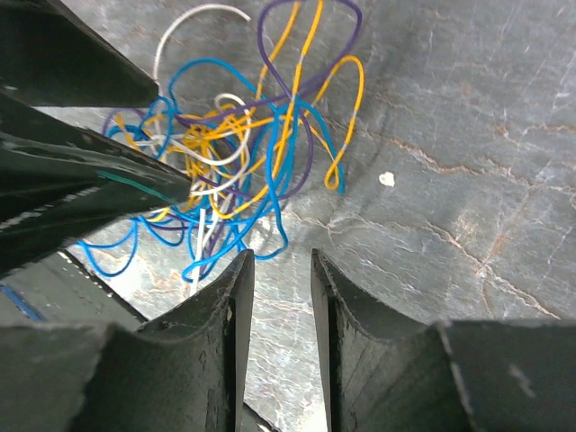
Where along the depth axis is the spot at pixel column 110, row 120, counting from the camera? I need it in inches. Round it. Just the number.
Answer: 8
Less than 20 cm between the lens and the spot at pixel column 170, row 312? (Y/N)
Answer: Y.
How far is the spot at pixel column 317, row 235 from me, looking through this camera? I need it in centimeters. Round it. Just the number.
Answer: 17
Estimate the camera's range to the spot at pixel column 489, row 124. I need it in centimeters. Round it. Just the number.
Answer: 14
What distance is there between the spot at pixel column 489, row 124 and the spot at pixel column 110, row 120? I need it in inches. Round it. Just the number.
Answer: 8
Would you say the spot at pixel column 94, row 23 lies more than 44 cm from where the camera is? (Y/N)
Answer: N.
